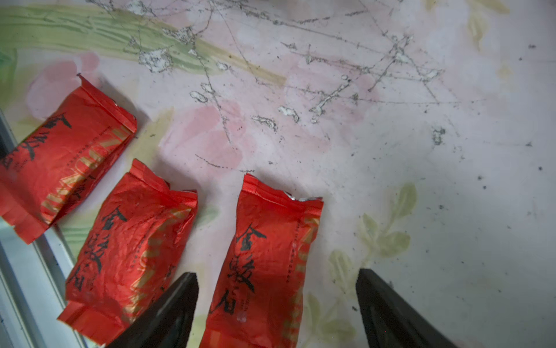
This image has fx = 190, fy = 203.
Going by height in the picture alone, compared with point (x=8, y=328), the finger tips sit higher.
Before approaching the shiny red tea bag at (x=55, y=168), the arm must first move 15 cm left and 3 cm up.
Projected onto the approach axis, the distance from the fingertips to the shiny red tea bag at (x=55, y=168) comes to 5 cm.
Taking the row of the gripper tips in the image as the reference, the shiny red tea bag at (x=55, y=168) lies above it.
